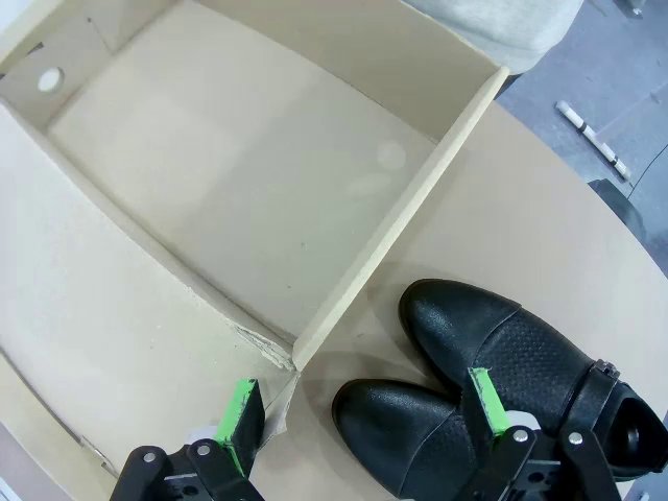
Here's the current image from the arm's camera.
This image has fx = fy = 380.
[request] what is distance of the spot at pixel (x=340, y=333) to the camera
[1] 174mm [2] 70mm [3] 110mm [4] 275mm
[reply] 4
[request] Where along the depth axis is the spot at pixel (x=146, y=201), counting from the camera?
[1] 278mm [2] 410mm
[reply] 1
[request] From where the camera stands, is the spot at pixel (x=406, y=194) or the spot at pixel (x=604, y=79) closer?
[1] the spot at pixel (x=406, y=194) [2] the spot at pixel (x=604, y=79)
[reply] 1
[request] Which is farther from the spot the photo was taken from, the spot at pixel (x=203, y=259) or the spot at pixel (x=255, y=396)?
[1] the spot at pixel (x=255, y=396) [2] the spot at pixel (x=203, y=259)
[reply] 2
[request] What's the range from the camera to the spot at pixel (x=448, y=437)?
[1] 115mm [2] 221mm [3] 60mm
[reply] 2
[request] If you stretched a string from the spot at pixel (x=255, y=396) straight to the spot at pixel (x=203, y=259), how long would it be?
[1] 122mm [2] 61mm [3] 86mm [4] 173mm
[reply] 4
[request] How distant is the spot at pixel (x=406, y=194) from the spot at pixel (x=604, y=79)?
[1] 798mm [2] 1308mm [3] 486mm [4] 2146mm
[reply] 4
